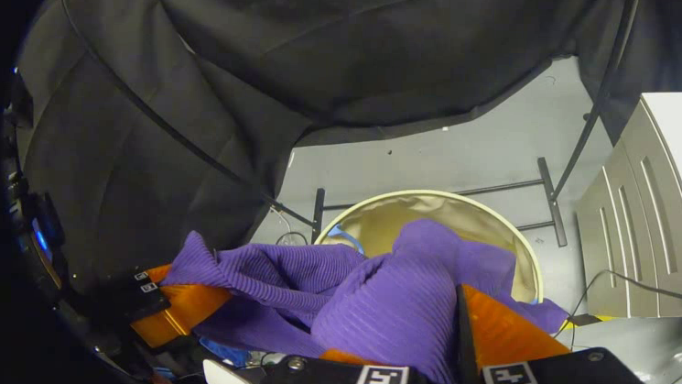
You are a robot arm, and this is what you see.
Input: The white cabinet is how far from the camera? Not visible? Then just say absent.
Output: 20.7 centimeters.
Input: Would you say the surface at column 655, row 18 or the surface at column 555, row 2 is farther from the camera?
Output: The surface at column 555, row 2.
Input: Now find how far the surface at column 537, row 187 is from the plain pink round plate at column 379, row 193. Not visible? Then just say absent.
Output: absent
